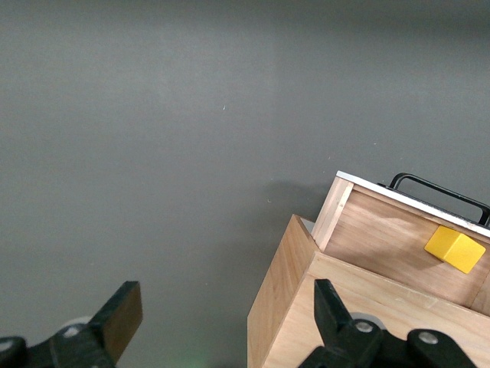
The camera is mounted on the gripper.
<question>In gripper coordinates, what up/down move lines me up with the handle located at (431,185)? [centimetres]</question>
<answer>For the arm to point straight at the handle located at (431,185), its up/down shift in the gripper's own frame is 3.9 centimetres up.</answer>
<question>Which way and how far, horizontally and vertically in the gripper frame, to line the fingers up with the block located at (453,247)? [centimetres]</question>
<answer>To line the gripper up with the block located at (453,247) in its own frame, it should move 31.2 centimetres right and 4.9 centimetres down.</answer>
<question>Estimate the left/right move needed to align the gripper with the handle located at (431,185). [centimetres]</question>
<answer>Roughly 29.0 centimetres right for the handle located at (431,185).</answer>
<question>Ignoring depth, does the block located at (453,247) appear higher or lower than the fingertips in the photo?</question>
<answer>In the photo, the block located at (453,247) appears higher than the fingertips.</answer>
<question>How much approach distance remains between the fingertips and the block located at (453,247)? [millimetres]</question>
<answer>264 millimetres forward.</answer>
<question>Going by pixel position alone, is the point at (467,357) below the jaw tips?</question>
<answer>Yes.</answer>
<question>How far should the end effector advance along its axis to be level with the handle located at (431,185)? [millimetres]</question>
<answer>289 millimetres more.</answer>
